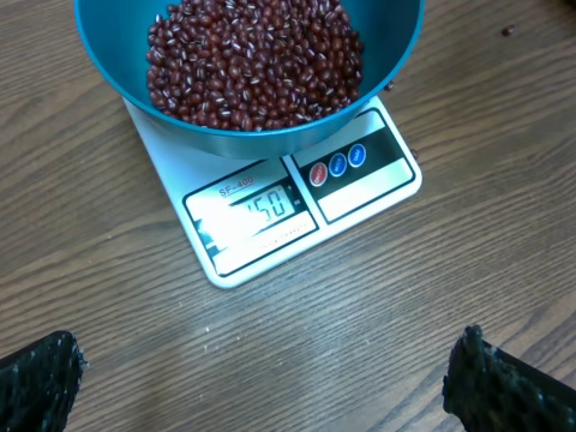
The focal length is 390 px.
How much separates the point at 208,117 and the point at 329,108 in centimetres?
6.9

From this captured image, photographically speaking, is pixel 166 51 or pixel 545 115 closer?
pixel 166 51

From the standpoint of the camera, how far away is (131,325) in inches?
9.19

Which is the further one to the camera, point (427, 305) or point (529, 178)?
point (529, 178)

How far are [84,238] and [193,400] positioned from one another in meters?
0.123

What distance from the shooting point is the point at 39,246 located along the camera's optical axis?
244mm

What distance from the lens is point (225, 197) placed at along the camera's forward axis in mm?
239

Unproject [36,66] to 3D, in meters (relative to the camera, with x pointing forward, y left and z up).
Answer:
(0.283, 0.189, 0.112)

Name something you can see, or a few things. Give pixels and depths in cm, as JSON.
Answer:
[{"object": "scale", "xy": [367, 180], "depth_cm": 25.1}, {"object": "display", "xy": [251, 210], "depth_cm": 23.9}, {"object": "blue bowl", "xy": [393, 43], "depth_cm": 20.3}]

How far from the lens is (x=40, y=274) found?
23.9cm

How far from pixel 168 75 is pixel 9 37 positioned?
0.170m

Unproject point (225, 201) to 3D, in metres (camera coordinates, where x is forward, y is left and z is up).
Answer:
(0.239, 0.039, 0.009)

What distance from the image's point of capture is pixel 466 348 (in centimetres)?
9.5

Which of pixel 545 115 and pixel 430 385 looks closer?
pixel 430 385

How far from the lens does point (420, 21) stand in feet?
0.602

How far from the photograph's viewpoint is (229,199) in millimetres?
239

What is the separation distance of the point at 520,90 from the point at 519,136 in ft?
0.128

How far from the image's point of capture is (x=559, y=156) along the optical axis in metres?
0.283
